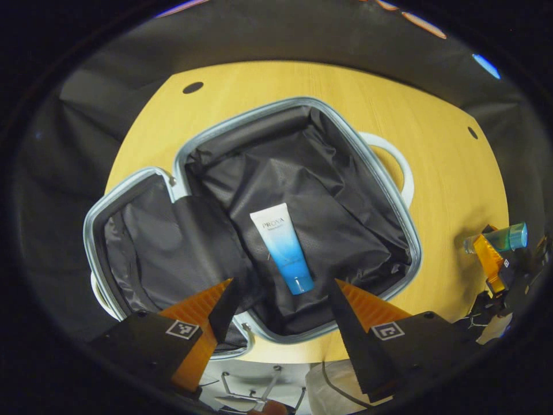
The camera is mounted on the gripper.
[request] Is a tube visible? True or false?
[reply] True
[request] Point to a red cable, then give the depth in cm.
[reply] There isn't a red cable in this view.
